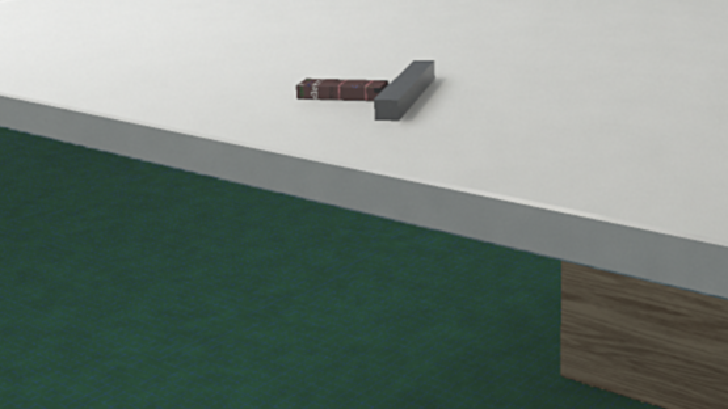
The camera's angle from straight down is 71°.
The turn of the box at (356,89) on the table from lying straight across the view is 16°.
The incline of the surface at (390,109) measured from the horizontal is 90°.
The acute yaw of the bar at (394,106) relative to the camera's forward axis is 15°.
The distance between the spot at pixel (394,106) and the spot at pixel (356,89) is 0.066 m.
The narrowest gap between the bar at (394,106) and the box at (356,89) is 0.007 m.
